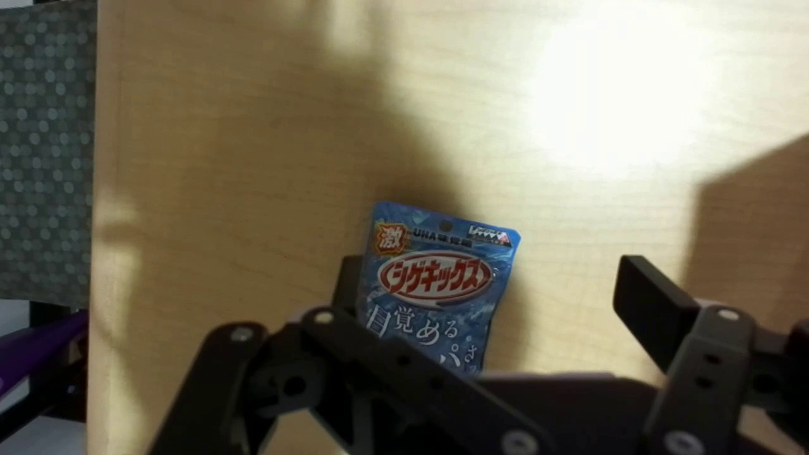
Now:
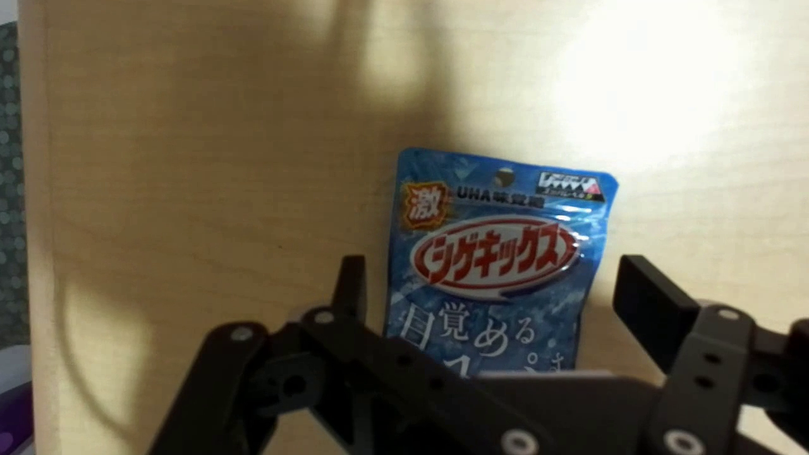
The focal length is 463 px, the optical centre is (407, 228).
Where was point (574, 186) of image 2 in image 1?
[491, 235]
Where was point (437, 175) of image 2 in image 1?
[401, 219]
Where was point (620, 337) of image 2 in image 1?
[515, 338]
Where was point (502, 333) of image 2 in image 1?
[435, 330]
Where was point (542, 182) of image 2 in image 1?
[471, 231]
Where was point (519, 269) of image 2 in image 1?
[451, 287]
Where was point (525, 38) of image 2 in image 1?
[469, 130]
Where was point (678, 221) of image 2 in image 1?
[560, 263]
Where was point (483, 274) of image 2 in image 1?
[426, 289]
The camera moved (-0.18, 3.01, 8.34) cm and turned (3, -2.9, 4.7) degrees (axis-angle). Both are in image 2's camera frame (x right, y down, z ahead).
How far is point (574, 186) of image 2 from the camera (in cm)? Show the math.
Same point in image 1: (491, 235)
Lens distortion: small
Corrected for the turn = (491, 235) rotated by (-3, 2.9, -4.7) degrees = (517, 252)
Disparity in y = 252 - 186 = 66 px
Pixels from centre = 252 - 228 = 24 px
Depth = (focal length · move down - pixels from centre · move ahead) / disparity = (463 · 3.01 - 24 · 8.34) / 66 = (1393.63 - 200.16) / 66 = 1193.47 / 66 = 18.1 cm
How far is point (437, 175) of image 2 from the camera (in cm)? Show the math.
Same point in image 1: (401, 219)
Lens distortion: small
Corrected for the turn = (401, 219) rotated by (-3, 2.9, -4.7) degrees = (425, 243)
Disparity in y = 243 - 175 = 68 px
Pixels from centre = 243 - 228 = 15 px
Depth = (focal length · move down - pixels from centre · move ahead) / disparity = (463 · 3.01 - 15 · 8.34) / 68 = (1393.63 - 125.1) / 68 = 1268.53 / 68 = 18.7 cm
